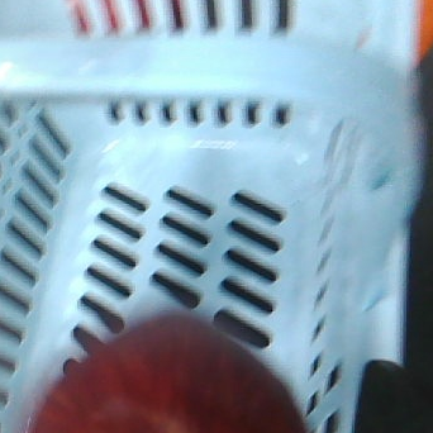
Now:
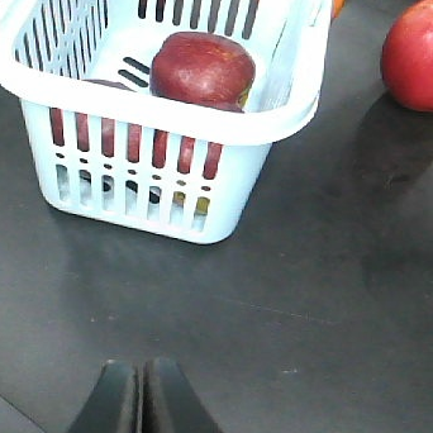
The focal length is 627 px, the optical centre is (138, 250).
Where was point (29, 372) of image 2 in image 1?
out of view
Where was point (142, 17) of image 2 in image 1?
[150, 128]
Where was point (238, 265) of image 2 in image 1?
out of view
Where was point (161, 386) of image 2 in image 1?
on the gripper
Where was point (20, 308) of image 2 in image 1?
out of view
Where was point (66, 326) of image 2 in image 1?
out of view
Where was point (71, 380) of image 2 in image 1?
out of view
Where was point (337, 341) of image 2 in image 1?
out of view
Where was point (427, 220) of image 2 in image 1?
out of view
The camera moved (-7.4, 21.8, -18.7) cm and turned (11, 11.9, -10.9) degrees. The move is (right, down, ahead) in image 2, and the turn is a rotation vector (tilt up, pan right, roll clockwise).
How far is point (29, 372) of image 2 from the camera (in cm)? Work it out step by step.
Same point in image 1: out of view, so can't triangulate
Estimated depth ≈ 40.5 cm
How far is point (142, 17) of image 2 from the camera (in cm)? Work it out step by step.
Same point in image 1: (150, 128)
Lens distortion: small
With the camera's turn undone = (150, 128) rotated by (-11, -11.9, 10.9) degrees = (31, 241)
Parallax in y = 241 - 17 = 224 px
Pixels from centre = 241 - 250 = -9 px
Depth = (focal length * move down - pixels from centre * move ahead) / parallax = (627 * 21.8 - (-9) * (-18.7)) / 224 = (13668.6 - 168.3) / 224 = 13500.3 / 224 = 60.3 cm
